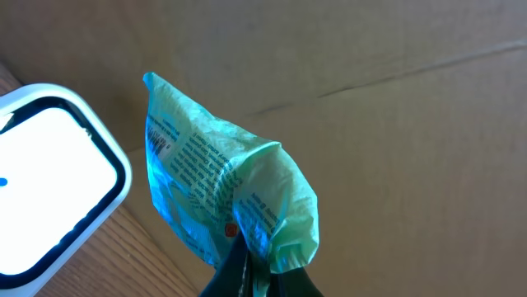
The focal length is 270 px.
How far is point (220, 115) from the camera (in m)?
0.236
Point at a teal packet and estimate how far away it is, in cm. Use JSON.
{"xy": [229, 186], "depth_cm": 9.2}
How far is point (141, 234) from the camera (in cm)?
29.3
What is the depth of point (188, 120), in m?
0.103
